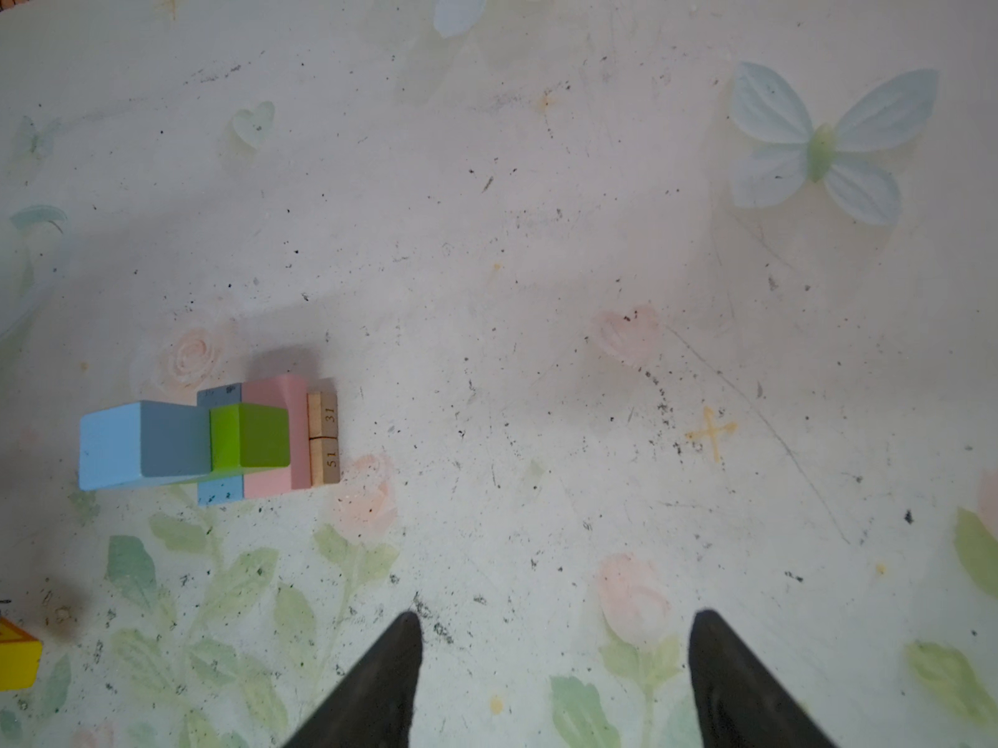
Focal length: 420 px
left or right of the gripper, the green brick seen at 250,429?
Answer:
left
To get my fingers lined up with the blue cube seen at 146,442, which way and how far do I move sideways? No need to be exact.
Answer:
left: 16 cm
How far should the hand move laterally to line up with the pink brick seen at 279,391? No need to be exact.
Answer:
left: 15 cm
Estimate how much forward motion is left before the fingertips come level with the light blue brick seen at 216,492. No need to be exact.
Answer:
roughly 12 cm
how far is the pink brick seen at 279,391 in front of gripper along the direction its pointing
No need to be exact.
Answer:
roughly 14 cm
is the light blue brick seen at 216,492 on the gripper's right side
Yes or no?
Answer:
no
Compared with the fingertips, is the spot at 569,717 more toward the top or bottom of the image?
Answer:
bottom
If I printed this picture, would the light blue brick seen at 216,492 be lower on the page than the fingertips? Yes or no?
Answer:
no
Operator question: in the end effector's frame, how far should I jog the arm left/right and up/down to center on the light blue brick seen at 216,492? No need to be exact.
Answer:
left: 18 cm, down: 6 cm
